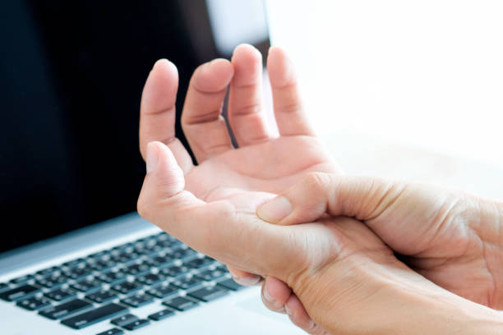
Operator: From where the camera is, is the spot at pixel [50, 130] the more distant one compared to the spot at pixel [220, 207]? Yes or no?
Robot: Yes
Operator: Check whether the distance from the camera to the keyboard key @ [94, 316] exceeds 9.9 inches. Yes or no?
Robot: Yes
Operator: The spot at pixel [435, 264] from the keyboard key @ [94, 316], distance? Answer in inches.
Robot: 7.6 inches
Operator: Camera-to-spot at pixel [435, 264] range? Answer in inches.
Robot: 20.1 inches
Operator: distance the spot at pixel [83, 192] and the spot at pixel [220, 207]
Answer in inches.
Robot: 8.8 inches
